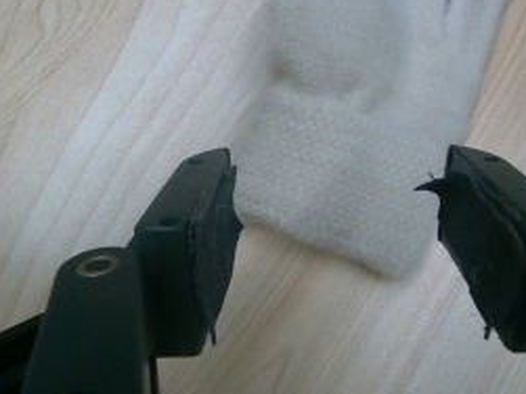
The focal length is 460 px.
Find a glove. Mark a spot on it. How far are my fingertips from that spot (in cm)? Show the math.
Where the fingertips would meet: pixel (349, 216), depth ≈ 11.2 cm
Glove: pixel (384, 22), depth ≈ 16.4 cm
Forward = object depth - fingertip depth = 16.4 - 11.2 = 5.2 cm
Right of the fingertips ≈ 1.8 cm
Down from the fingertips ≈ -6.8 cm
Straight-line distance = √(forward² + right² + down²) = √(5.2² + 1.8² + (-6.8)²) = 8.7 cm
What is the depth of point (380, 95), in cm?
16.6
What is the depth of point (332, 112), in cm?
15.9
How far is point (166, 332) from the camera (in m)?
0.081
